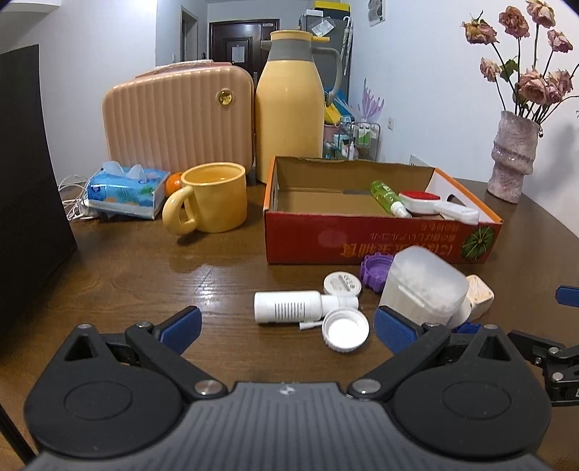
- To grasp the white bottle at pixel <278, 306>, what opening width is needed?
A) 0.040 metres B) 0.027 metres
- B
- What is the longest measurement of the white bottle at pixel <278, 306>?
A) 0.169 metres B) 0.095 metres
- B
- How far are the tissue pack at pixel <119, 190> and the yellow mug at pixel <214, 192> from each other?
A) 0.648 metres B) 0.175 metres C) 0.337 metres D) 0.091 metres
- B
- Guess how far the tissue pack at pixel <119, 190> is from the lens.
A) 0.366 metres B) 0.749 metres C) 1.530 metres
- A
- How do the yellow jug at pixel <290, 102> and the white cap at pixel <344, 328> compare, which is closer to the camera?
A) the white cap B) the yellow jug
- A
